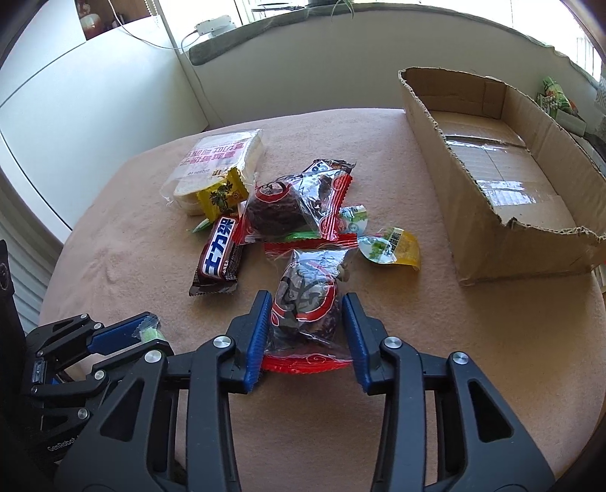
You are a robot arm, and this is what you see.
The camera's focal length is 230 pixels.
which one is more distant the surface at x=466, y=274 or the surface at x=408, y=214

The surface at x=408, y=214

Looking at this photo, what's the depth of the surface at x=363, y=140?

9.1 inches

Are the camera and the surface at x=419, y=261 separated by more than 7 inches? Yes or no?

No

